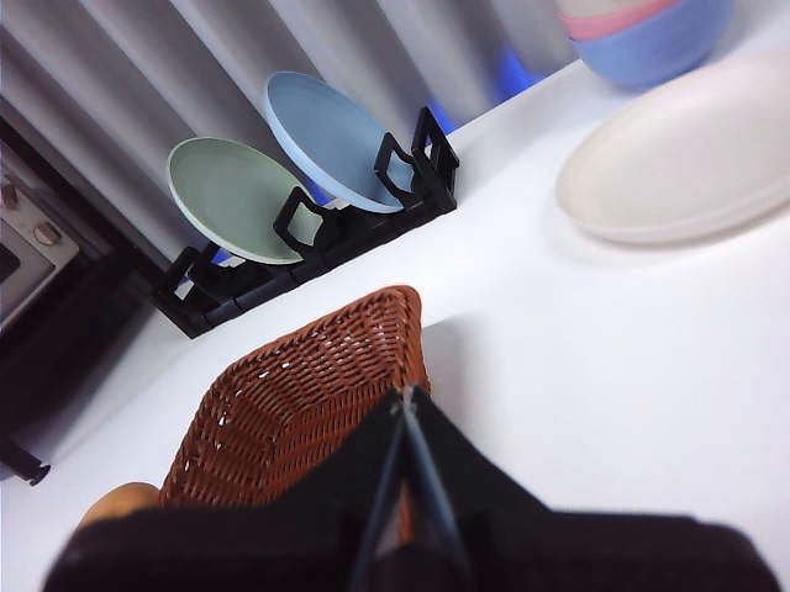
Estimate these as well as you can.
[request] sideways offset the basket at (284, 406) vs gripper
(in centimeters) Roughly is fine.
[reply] Approximately 10 cm to the left.
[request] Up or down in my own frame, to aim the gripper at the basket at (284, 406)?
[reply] It's down in the gripper's frame.
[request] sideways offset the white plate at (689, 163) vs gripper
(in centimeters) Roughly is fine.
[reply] Approximately 21 cm to the right.
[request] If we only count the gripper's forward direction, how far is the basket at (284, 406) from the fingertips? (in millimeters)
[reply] About 274 mm.
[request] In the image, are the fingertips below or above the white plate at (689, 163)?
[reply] The fingertips appear below the white plate at (689, 163) in the image.
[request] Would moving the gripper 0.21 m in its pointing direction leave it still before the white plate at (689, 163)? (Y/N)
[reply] Y.
